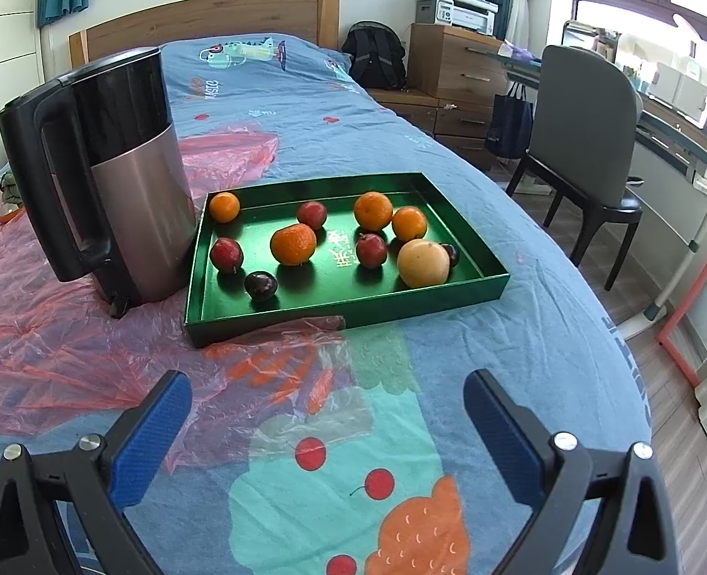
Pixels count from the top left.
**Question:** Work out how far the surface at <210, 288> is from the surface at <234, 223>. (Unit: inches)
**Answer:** 4.5 in

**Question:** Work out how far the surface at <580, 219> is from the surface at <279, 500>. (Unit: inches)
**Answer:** 81.1 in

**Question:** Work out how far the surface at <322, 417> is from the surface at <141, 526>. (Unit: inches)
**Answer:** 6.2 in

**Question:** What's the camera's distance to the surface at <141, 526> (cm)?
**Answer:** 13.8 cm

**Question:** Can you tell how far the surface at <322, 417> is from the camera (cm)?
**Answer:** 21.2 cm

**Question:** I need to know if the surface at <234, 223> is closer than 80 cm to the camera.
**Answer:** Yes

